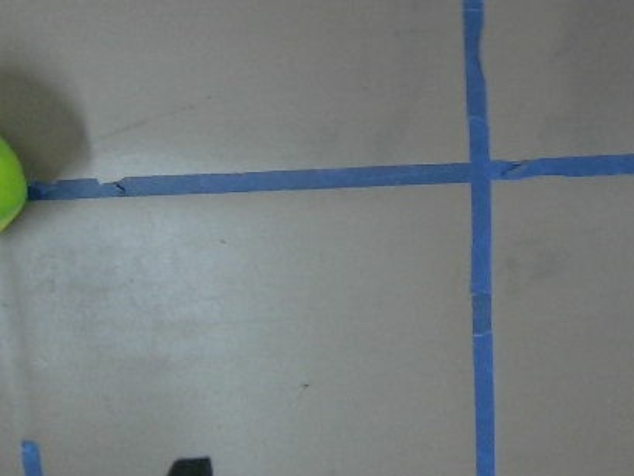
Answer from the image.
How much distance separates the camera from the point at (493,391)?
37.3 cm
Estimate the distance between the camera and the point at (241,67).
34.7 cm
Could you estimate how far the point at (19,292) is from the camera?
38.8 cm
Estimate, in the real 3D scene, the distance from the point at (241,67) to the point at (19,292).
16.6 cm
Looking at this photo, what's the depth of the point at (318,196)?
35.8 cm
So how far away from us is the point at (16,154) in this picture?
37.0 cm
How far is the point at (200,5) from me, looking through this camera?
34.2 cm
